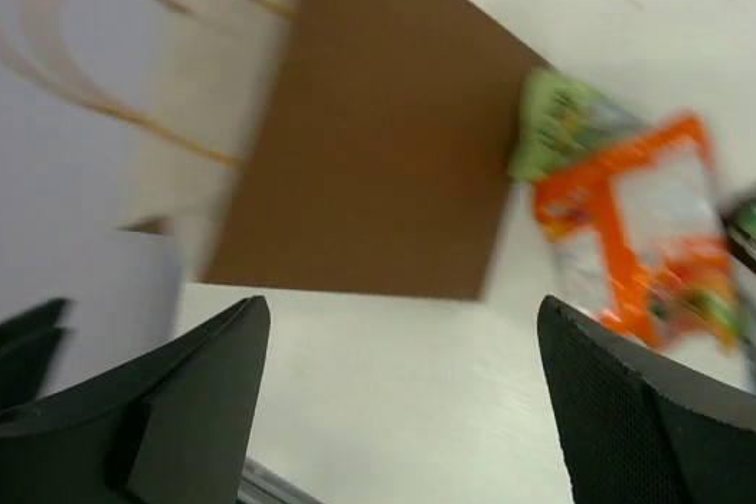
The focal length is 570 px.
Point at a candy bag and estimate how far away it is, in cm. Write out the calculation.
Position in the image: (628, 216)
Endpoints: (557, 257), (720, 228)
Apparent size = √((720 − 557)² + (257 − 228)²) = 166 px
Physical size ≈ 11.2 cm
Distance from the camera = focal length × physical size ÷ apparent size = 570 × 11.2 ÷ 166 = 38.5 cm
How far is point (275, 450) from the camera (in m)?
0.646
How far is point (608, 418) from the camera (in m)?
0.097
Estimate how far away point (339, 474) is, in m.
0.583
